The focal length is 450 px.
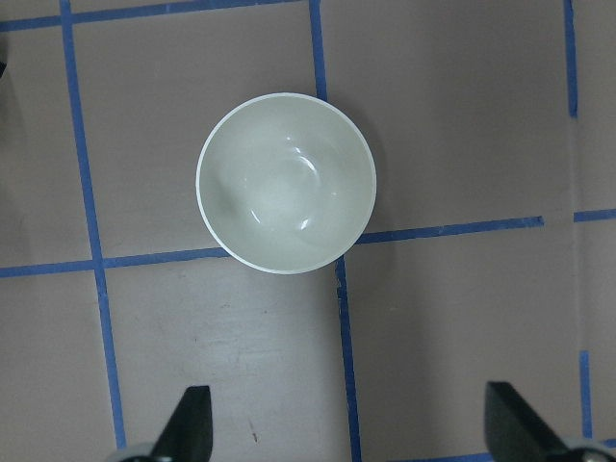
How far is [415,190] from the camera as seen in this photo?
44.2cm

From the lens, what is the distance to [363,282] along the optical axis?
17.67 inches

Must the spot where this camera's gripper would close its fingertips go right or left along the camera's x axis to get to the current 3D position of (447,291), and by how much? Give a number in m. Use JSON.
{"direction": "right", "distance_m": 0.125}

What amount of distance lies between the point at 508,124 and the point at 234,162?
0.886 ft

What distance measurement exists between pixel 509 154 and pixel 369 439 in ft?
1.051

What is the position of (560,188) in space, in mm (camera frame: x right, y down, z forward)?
(247, -44, 441)

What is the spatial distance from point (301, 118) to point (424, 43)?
142mm

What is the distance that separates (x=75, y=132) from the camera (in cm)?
43.5

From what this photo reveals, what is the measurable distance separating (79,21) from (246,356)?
365 millimetres

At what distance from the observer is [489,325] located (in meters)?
0.451

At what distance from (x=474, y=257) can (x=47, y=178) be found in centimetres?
42.9

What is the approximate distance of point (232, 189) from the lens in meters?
0.438

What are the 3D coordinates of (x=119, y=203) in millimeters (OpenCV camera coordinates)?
(-188, -29, 441)

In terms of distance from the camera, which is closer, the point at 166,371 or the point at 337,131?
the point at 337,131

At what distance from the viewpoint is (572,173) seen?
0.440m

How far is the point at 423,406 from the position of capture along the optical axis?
0.457m

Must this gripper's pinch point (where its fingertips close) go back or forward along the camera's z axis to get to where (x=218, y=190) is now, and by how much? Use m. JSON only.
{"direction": "forward", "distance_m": 0.255}

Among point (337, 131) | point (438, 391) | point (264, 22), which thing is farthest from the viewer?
point (438, 391)

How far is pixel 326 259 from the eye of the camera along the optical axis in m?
0.388

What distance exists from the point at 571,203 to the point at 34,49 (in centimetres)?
54.6

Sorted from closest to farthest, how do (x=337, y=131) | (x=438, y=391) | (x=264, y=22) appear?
(x=337, y=131) < (x=264, y=22) < (x=438, y=391)

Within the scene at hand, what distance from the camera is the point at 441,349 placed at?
1.486 feet

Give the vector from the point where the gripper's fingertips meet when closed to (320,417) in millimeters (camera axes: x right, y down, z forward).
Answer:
(-3, 132, 297)

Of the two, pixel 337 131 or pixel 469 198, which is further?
pixel 469 198

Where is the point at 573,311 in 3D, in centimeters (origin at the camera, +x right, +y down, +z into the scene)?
(26.5, 7.9, 45.0)

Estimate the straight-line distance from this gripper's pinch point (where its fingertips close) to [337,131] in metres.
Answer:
0.281
